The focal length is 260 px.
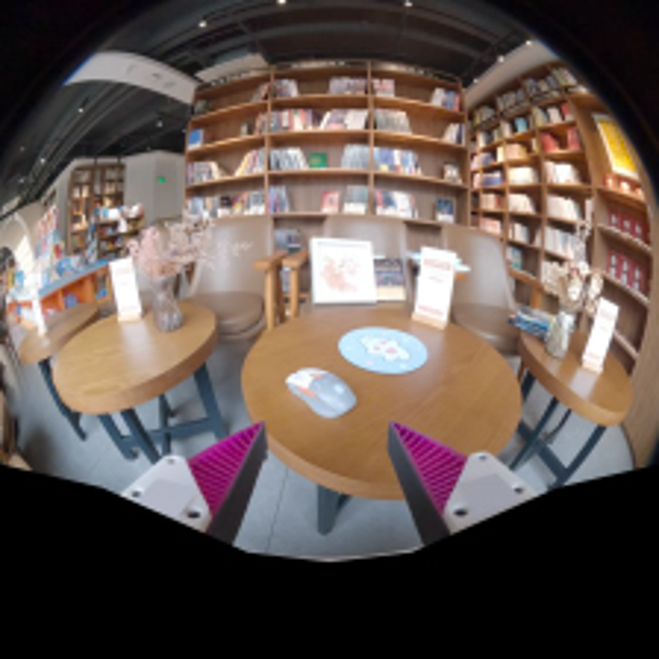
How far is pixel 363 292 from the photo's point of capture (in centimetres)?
112.9

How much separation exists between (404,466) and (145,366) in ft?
1.854

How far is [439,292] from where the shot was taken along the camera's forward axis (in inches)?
26.04

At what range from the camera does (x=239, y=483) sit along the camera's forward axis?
9.4cm

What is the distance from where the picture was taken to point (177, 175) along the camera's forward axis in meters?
5.000

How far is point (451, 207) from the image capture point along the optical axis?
1937 millimetres

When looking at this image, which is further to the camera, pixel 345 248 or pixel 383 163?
pixel 383 163

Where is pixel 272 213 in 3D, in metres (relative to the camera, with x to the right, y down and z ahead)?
(-0.495, -0.989, 2.020)

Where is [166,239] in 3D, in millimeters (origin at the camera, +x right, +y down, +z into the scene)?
(-402, -218, 511)

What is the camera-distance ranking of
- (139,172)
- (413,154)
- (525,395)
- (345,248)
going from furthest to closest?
(139,172), (413,154), (345,248), (525,395)

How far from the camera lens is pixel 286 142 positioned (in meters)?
1.848

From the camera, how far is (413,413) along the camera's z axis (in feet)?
1.260

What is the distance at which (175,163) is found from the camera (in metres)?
4.745

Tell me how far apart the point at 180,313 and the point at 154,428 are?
2.049ft

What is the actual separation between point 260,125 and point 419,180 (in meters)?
1.456

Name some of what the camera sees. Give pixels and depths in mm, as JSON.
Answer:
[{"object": "round wooden table", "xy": [442, 419], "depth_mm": 368}, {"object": "pale computer mouse", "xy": [322, 389], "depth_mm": 392}, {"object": "round light-blue mouse mat", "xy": [383, 348], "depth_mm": 570}]

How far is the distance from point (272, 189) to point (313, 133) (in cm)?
61.1

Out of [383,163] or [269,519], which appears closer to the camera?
[269,519]
